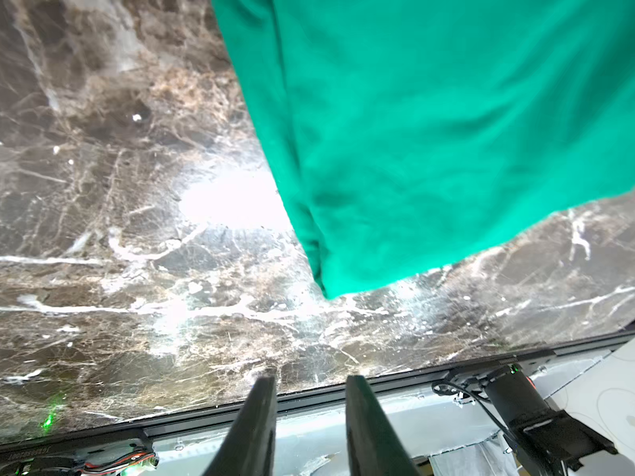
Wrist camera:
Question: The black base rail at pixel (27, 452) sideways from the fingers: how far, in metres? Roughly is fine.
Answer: Something like 0.29 m to the left.

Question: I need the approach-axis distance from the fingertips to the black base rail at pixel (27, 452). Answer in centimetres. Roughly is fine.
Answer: 9 cm or so.

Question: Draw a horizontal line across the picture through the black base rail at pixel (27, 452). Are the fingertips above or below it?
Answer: In the picture, the fingertips are above the black base rail at pixel (27, 452).

